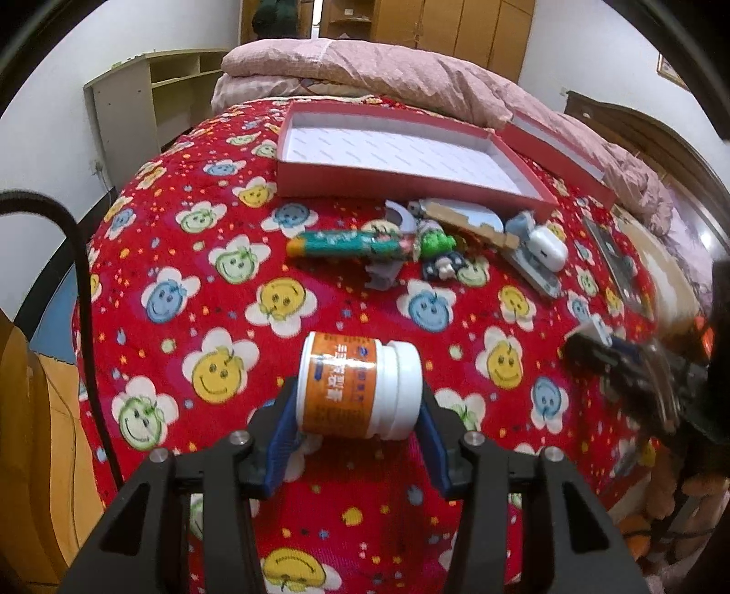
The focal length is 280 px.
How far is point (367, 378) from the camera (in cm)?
9.1
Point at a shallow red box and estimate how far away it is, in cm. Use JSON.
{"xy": [410, 183], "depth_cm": 19.6}
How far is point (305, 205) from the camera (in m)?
0.20
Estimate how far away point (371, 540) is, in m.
0.09
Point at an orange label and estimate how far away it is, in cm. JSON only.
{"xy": [356, 386], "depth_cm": 8.9}
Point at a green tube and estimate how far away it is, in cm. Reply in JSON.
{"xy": [351, 242], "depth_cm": 15.7}
